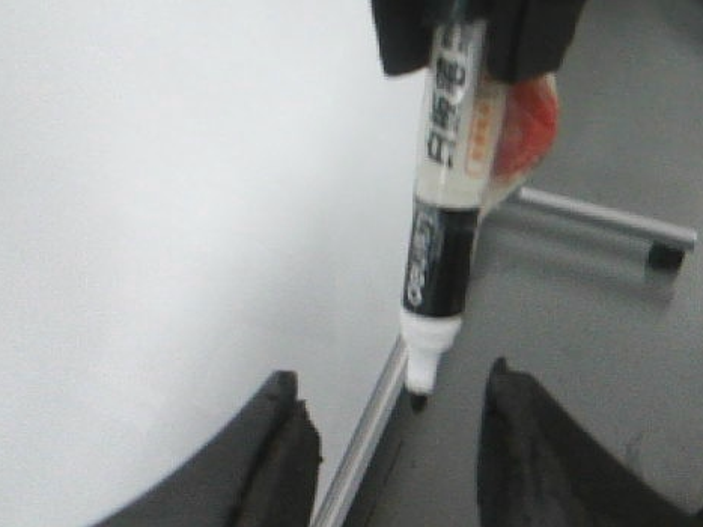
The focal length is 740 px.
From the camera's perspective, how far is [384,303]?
0.439m

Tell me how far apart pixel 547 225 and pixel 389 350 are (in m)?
0.885

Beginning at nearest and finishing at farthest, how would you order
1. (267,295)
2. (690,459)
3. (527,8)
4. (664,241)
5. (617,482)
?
(617,482)
(527,8)
(267,295)
(690,459)
(664,241)

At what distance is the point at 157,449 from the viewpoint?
1.166 ft

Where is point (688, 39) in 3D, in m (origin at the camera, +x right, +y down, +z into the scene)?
(0.664, -0.441, 1.419)

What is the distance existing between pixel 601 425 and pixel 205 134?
875 millimetres

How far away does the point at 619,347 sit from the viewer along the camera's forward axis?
111.4 cm

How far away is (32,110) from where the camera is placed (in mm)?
315

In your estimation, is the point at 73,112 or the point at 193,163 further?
the point at 193,163

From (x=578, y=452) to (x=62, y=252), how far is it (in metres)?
0.280

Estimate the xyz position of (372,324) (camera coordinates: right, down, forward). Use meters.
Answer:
(0.012, 0.036, 0.432)

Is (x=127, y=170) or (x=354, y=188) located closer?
(x=127, y=170)

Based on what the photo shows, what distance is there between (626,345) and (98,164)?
0.961 meters

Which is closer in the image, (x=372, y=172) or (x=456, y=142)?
(x=456, y=142)

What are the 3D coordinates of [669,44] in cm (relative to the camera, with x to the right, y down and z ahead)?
(62.8, -43.3, 142.5)

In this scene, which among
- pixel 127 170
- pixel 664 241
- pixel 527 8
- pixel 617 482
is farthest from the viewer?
pixel 664 241

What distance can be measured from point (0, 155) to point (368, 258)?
0.197 meters

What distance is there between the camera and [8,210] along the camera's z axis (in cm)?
31.2

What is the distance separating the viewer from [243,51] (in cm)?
36.8

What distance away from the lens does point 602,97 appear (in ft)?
4.561

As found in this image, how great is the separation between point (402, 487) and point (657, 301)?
0.491 metres

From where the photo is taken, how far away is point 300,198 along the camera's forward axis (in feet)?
1.299

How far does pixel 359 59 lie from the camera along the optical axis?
0.418 metres
